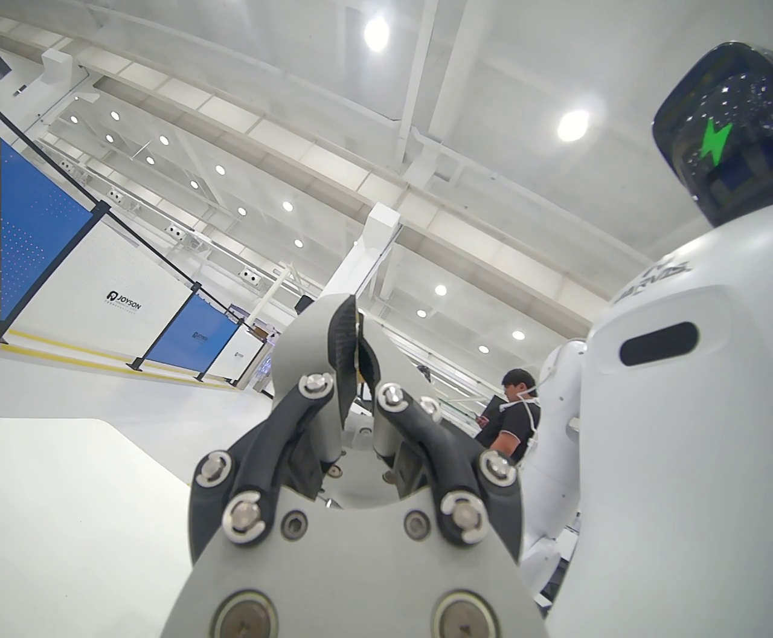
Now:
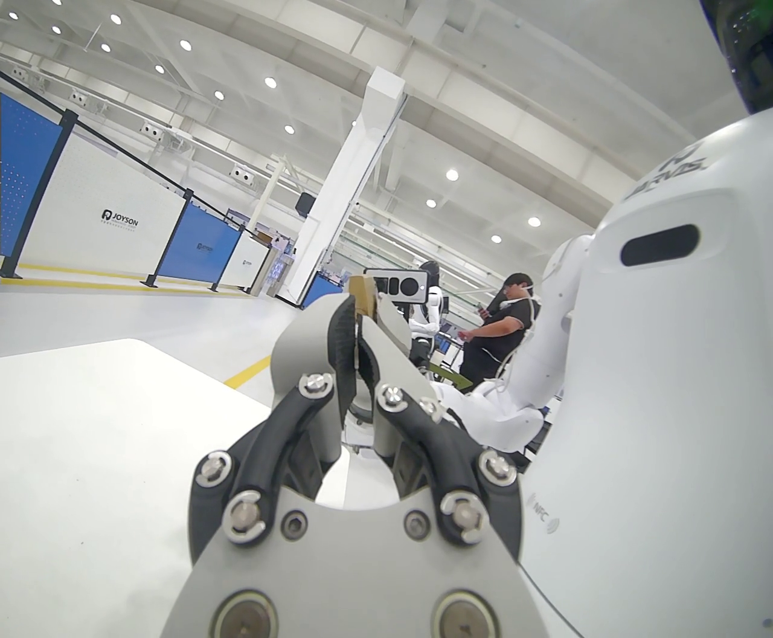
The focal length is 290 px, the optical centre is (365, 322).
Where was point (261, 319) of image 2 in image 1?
[242, 414]
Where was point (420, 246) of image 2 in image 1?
[411, 352]
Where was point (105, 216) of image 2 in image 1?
[110, 297]
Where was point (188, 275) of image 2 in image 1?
[176, 362]
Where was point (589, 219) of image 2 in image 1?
[568, 334]
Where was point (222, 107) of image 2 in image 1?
[242, 221]
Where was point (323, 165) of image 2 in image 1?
[325, 274]
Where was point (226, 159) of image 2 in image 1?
[237, 262]
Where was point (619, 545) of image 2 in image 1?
out of view
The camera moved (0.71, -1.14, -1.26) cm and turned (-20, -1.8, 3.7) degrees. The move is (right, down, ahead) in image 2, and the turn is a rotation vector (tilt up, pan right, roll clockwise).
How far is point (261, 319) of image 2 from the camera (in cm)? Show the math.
Match in image 1: (242, 414)
Lens distortion: small
With the camera's turn undone = (242, 414) rotated by (20, 1.8, -3.7) degrees = (261, 316)
Shift in y = 316 - 319 = -3 px, too small to triangulate
Depth by eye ≈ 427.4 cm
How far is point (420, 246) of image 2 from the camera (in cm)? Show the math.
Match in image 1: (411, 352)
Lens distortion: small
With the camera's turn undone = (411, 352) rotated by (20, 1.8, -3.7) degrees = (420, 246)
Shift in x = 420 - 420 = 0 px, too small to triangulate
Depth by eye ≈ 800.7 cm
